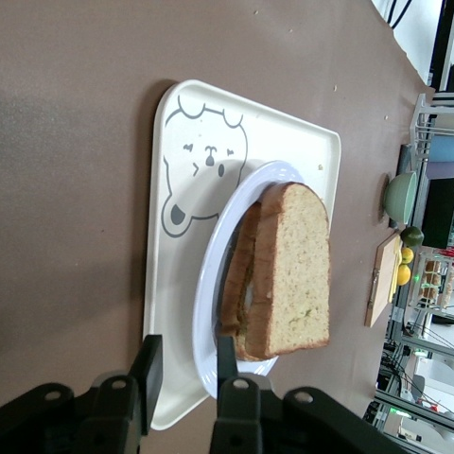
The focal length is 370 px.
fingertips → the plate at (273, 172): 20 cm.
the bread slice at (288, 314) left/right from fingers: Right 7 cm.
the bread slice at (288, 314) axial distance ahead of gripper: 13 cm.
